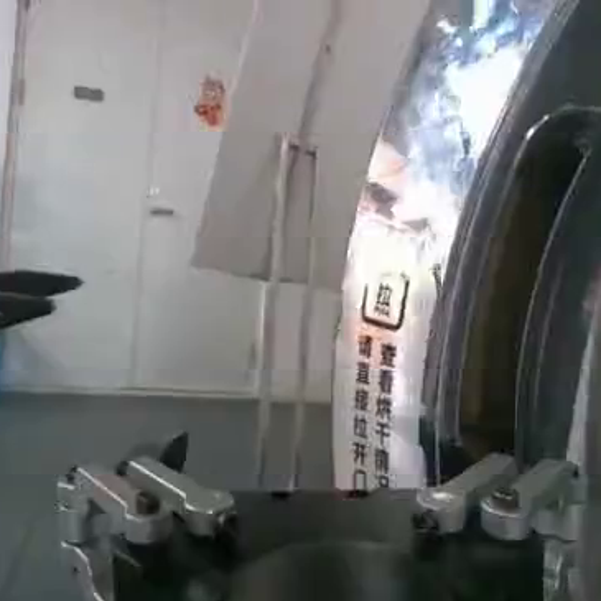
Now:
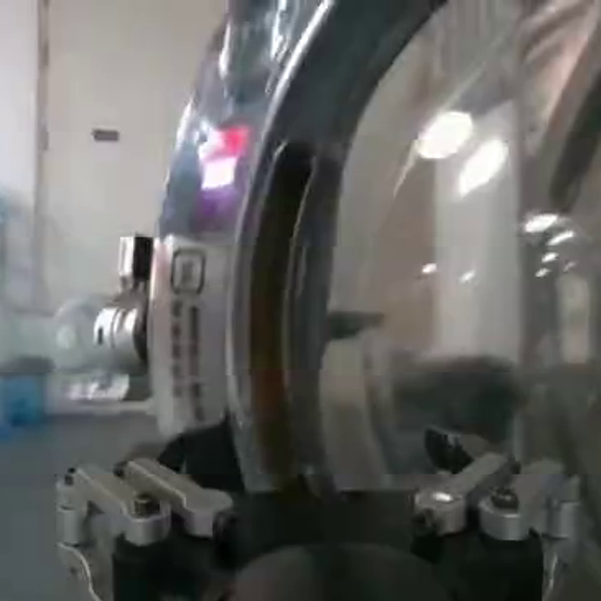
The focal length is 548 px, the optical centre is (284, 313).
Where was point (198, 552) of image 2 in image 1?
on the gripper
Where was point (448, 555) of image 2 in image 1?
on the gripper
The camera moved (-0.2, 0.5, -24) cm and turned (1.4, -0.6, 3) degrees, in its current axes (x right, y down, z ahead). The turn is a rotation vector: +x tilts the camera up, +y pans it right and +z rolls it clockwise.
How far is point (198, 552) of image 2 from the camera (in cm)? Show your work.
Same point in image 1: it moves with the camera, so can't triangulate
Depth ≈ 12.3 cm
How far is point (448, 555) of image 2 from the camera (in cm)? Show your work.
Same point in image 1: it moves with the camera, so can't triangulate
Depth ≈ 12.3 cm
